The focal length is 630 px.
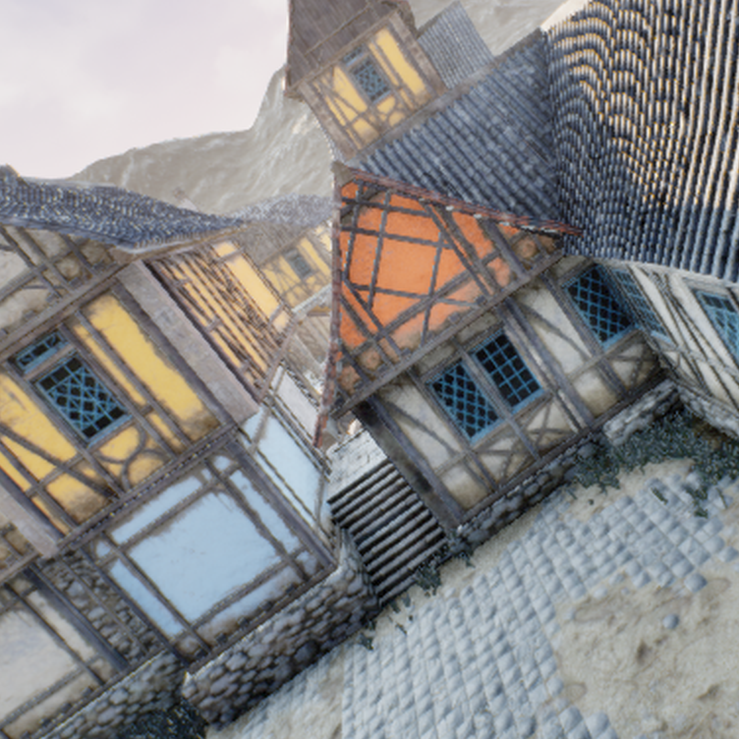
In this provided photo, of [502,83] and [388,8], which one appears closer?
[502,83]

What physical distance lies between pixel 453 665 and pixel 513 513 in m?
2.63

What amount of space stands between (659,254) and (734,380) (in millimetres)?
2505

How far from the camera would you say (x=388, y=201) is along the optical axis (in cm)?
895

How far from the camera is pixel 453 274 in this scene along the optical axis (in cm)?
930

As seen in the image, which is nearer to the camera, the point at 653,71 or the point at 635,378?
the point at 653,71

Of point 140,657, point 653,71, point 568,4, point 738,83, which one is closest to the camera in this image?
point 738,83

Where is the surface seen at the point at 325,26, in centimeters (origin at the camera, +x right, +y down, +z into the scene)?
(-141, -1125, 1960)

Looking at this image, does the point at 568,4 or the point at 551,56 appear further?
the point at 551,56

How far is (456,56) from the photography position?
23.6 meters

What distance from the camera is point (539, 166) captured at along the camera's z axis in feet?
32.5

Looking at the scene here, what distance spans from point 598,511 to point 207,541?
630cm

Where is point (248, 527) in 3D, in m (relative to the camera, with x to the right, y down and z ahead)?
(-1.90, 2.52, 11.07)

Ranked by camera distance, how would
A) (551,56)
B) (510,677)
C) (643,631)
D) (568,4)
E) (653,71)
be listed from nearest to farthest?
(653,71) < (643,631) < (510,677) < (568,4) < (551,56)

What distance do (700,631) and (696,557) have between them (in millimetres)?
1030

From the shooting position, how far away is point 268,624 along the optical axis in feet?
37.2

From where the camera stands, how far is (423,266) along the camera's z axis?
30.4 ft

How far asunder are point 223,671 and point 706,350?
9185 millimetres

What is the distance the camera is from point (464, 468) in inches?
421

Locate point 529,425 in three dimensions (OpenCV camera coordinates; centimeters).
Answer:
(274, 90, 1053)

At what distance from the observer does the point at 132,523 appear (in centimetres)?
1099

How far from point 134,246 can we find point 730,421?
8.59 meters

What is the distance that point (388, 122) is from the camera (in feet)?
66.7
